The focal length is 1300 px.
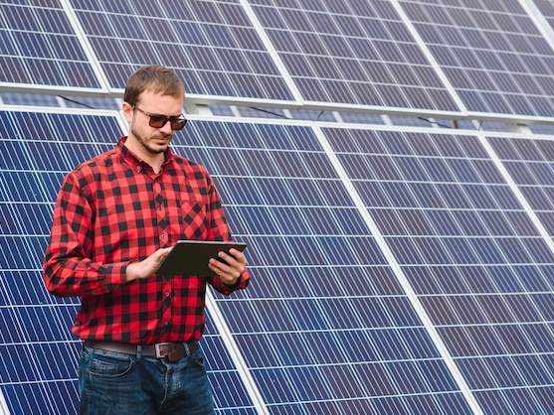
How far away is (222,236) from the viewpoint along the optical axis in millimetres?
7161

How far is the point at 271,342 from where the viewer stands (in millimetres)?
9281

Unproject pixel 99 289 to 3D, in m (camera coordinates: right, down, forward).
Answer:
(-0.88, 0.41, 6.48)

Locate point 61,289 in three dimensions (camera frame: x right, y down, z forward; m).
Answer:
(-1.08, 0.41, 6.49)

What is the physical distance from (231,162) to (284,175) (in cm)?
50

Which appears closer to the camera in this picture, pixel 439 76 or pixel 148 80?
pixel 148 80

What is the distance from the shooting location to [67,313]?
863 centimetres

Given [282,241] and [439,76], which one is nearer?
[282,241]

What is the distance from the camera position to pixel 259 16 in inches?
490

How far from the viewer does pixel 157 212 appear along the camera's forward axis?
685cm

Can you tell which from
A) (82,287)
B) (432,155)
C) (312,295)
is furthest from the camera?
(432,155)

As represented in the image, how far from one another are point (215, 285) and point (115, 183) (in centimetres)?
79

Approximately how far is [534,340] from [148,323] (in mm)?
4871

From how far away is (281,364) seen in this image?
9.20 m

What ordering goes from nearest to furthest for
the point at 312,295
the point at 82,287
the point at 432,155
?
the point at 82,287, the point at 312,295, the point at 432,155

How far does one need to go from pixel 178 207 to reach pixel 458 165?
5.42 metres

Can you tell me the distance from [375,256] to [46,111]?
285 cm

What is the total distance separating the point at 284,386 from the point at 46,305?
1769mm

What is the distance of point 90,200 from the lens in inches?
265

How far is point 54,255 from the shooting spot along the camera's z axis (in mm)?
6552

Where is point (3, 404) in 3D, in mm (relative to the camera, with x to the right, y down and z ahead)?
(-1656, 1195, 7844)

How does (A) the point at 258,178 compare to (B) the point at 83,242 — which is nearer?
(B) the point at 83,242

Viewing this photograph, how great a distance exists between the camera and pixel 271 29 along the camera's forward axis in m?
12.4
